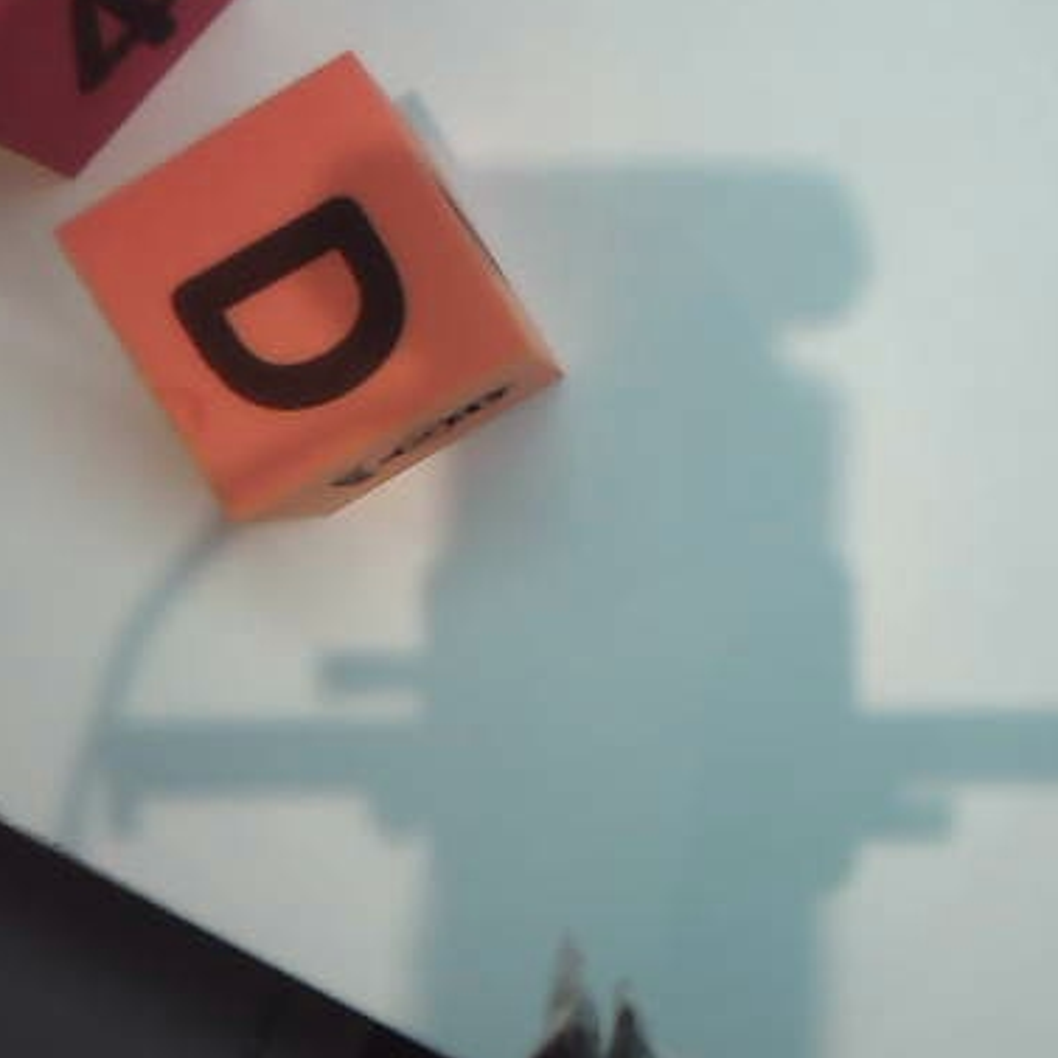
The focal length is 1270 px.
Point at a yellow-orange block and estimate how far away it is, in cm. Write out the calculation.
Location: (315, 312)
Edges: (157, 395), (458, 210)
Apparent span = sqrt((458 - 157)**2 + (395 - 210)**2) = 353 px
True span ~ 5.1 cm
Distance from the camera = focal length * true span / apparent span = 1270 * 5.1 / 353 = 18.3 cm
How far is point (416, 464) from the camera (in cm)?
23.7
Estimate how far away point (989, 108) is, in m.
0.239
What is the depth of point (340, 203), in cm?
18.5
